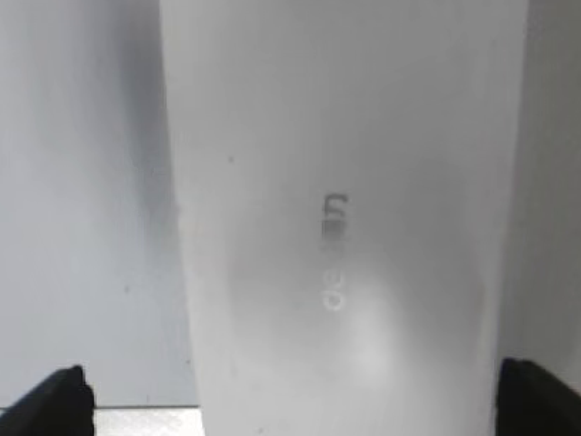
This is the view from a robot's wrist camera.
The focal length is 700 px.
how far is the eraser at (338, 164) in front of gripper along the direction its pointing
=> Estimated 0.03 meters.
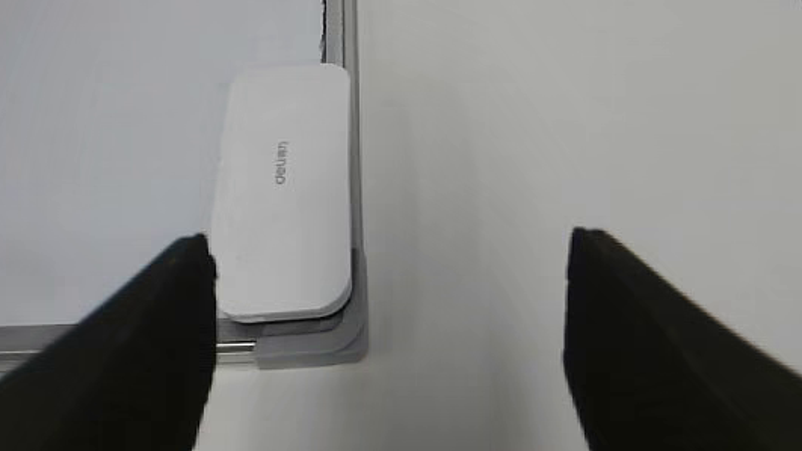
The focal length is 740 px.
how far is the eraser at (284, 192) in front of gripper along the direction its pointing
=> Estimated 0.19 meters.
